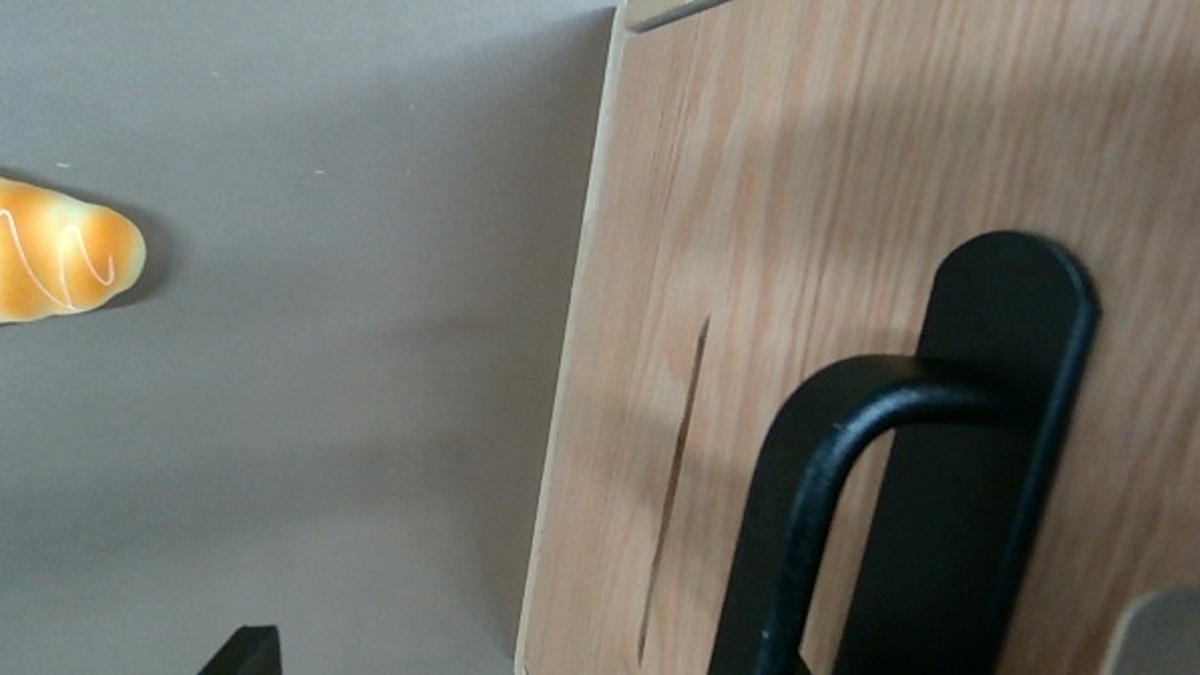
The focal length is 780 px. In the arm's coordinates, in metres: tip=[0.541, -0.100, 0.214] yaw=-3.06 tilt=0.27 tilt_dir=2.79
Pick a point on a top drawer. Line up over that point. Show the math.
Top drawer: at (819, 155)
Where the gripper would land: (421, 342)
Gap right in the image ≈ 0.081 m
Gap up in the image ≈ 0.088 m
Image right, in the arm's axes = (cos(yaw), sin(yaw)) = (cos(-3.06), sin(-3.06)) = (-0.997, -0.082)
Image up, in the arm's axes = (-sin(yaw), cos(yaw)) = (0.082, -0.997)
Move = gap right × image right + gap up × image up = 0.081 × (-0.997, -0.082) + 0.088 × (0.082, -0.997) = (-0.074, -0.094) m
Goal = tip + move = (0.541, -0.100) + (-0.074, -0.094) = (0.467, -0.194) m
Length of the move = √((-0.074)² + (-0.094)²) = 0.120 m
Already lined up (within 0.02 m)? 0.120 ≥ 0.02, so no
